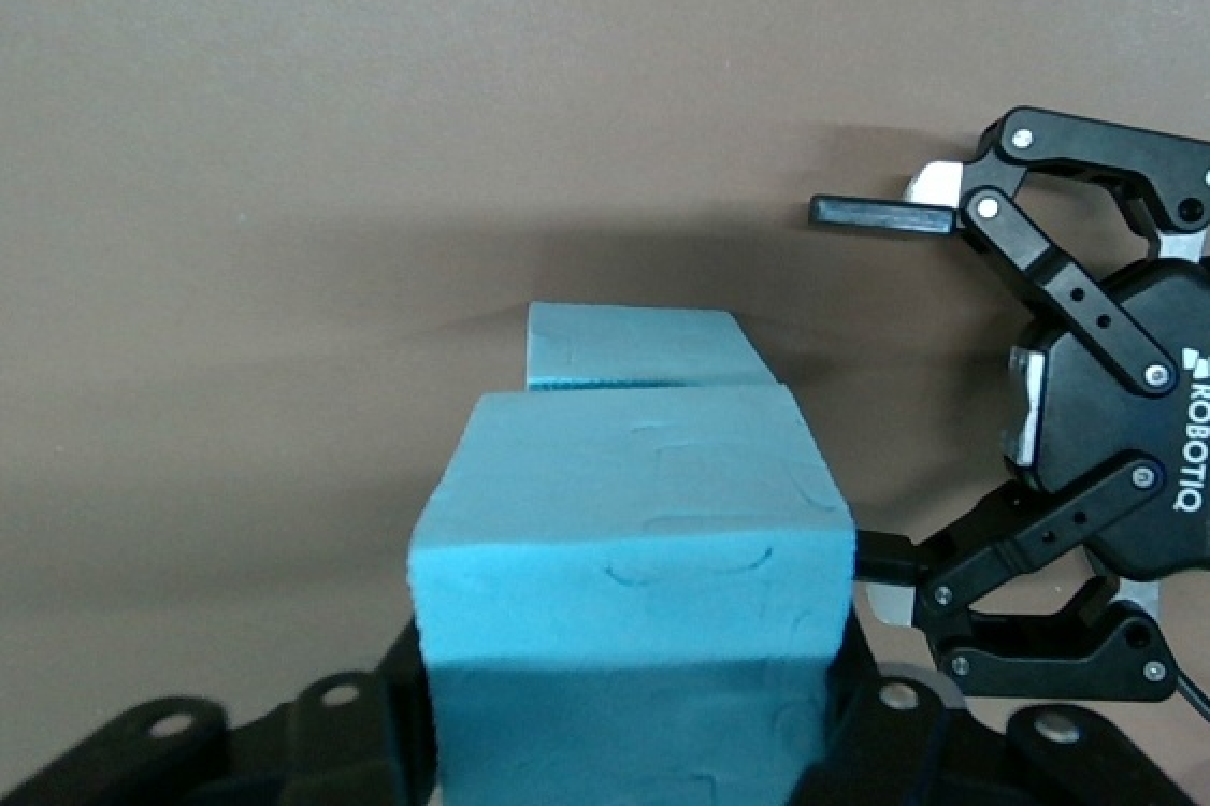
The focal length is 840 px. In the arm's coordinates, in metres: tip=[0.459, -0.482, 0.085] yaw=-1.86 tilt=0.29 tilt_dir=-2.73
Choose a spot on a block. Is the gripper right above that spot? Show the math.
Block: pixel (632, 557)
Going straight down, the gripper lands at: (642, 614)
Error right in the picture: about -0.005 m
Error up in the picture: about 0.040 m
Picture right, in the arm's axes = (cos(yaw), sin(yaw)) = (cos(-1.86), sin(-1.86)) = (-0.285, -0.958)
Picture up, in the arm's axes = (-sin(yaw), cos(yaw)) = (0.958, -0.285)
Move = error right * picture right + error up * picture up = -0.005 * (-0.285, -0.958) + 0.040 * (0.958, -0.285) = (0.040, -0.007) m
Target = tip + move = (0.459, -0.482) + (0.040, -0.007) = (0.499, -0.489) m
Length of the move = sqrt(0.040^2 + (-0.007)^2) = 0.041 m
Lined up (within 0.02 m)? 0.041 >= 0.02, so no
